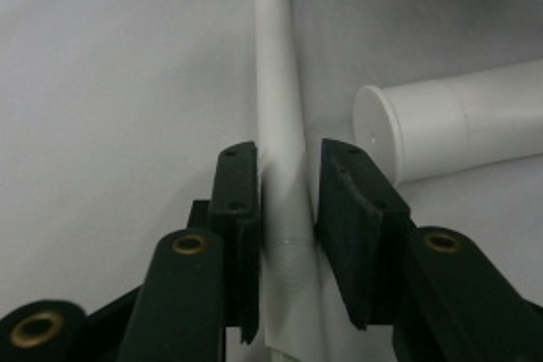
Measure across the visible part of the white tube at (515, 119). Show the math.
Actual size ~ 2.3 cm
Endpoints: (507, 66), (522, 156)
Size in pixels = sqrt((522 - 507)**2 + (156 - 66)**2) = 91 px
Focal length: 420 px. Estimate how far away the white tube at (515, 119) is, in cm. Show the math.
Distance from the camera = focal length * actual size / size in pixels = 420 * 2.3 / 91 = 10.6 cm
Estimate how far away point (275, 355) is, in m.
0.075
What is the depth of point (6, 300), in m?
0.105
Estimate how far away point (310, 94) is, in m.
0.135
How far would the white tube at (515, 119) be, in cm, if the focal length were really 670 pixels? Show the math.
Distance from the camera = focal length * actual size / size in pixels = 670 * 2.3 / 91 = 16.9 cm
